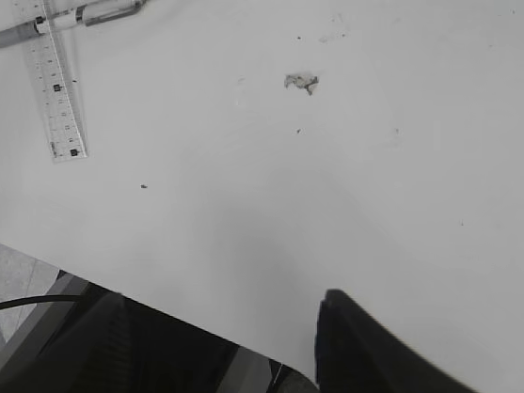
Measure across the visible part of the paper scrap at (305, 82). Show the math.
True size: about 2.2 cm
Endpoints: (286, 76), (316, 86)
Size in the image = sqrt((316 - 286)^2 + (86 - 76)^2) = 32 px
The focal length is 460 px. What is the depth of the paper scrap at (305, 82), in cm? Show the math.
Distance = focal length * true size / size in the image = 460 * 2.2 / 32 = 31.6 cm
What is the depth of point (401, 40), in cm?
32.2
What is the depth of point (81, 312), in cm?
73.7
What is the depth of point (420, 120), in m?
0.32
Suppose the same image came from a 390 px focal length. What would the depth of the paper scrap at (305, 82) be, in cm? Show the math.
Distance = focal length * true size / size in the image = 390 * 2.2 / 32 = 26.8 cm
